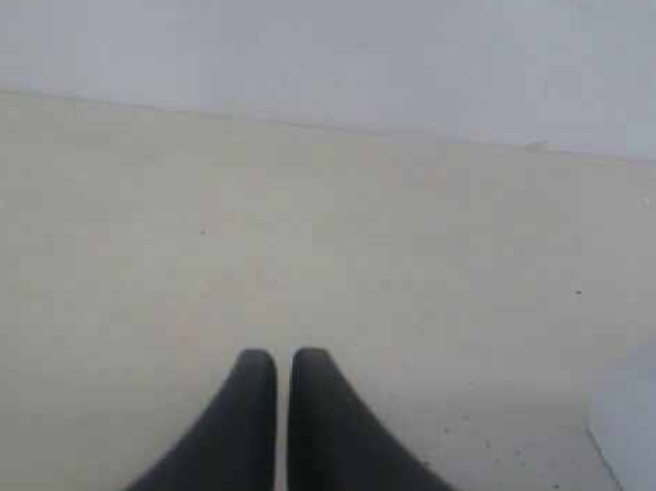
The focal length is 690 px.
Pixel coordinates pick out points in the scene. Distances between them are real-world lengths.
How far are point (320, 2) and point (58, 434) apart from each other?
35.9cm

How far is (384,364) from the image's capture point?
40.1 cm

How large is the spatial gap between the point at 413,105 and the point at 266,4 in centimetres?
14.6

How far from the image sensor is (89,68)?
1.774ft

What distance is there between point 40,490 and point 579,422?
0.28 meters

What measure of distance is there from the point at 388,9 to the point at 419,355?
0.27 metres

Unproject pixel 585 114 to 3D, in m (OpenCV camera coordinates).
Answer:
(0.214, -0.110, 0.596)

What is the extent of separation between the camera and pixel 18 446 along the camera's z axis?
321mm

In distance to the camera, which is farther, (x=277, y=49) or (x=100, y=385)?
(x=277, y=49)

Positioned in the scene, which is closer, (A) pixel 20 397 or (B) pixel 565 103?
(A) pixel 20 397

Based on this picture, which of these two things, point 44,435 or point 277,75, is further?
point 277,75

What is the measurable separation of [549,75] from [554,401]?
28.8 centimetres

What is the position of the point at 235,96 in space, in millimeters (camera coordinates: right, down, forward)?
(-76, -122, 563)

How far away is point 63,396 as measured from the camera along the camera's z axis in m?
0.35

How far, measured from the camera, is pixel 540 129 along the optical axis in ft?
1.98

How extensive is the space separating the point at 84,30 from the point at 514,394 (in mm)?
403

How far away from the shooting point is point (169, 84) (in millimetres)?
553

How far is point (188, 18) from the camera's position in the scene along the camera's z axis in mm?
523

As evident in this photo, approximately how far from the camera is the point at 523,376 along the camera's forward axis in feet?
1.35

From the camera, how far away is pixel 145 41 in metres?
0.53

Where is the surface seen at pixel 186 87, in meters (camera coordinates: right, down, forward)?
(-0.115, -0.128, 0.556)
